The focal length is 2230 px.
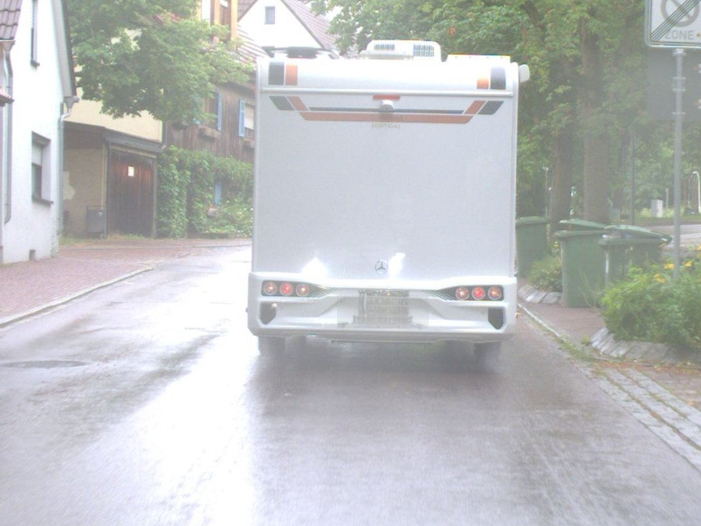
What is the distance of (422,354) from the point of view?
18048 mm

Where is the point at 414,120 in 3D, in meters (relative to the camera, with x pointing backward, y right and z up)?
(-18.15, 0.52, 1.16)

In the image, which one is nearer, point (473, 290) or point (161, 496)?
point (161, 496)

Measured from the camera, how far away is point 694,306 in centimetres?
1954

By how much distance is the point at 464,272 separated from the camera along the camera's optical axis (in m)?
18.2

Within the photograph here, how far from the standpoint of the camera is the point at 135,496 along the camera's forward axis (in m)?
11.1

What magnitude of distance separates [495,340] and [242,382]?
6.83 feet

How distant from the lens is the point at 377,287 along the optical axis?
1813cm

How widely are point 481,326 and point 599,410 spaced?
2.35 meters

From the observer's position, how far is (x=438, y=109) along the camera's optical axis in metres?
18.2

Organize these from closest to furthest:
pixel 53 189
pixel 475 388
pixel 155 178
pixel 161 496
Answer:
pixel 161 496
pixel 475 388
pixel 53 189
pixel 155 178

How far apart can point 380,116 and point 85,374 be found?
3.16 m

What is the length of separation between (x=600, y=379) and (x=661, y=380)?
49cm

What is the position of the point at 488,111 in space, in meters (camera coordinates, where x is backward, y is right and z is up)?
(-18.06, 1.12, 1.22)

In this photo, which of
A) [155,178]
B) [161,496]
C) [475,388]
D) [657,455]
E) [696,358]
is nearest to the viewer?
[161,496]

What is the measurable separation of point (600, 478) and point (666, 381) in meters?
6.59

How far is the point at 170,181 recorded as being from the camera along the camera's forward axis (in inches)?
2448

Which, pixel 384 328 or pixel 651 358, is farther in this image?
pixel 651 358

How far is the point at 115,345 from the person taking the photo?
21.4 metres

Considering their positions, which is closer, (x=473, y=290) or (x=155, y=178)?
(x=473, y=290)

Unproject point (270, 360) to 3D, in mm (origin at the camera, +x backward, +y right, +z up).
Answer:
(-18142, -647, -782)

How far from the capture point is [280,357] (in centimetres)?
1867

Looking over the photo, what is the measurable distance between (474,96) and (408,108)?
1.79ft
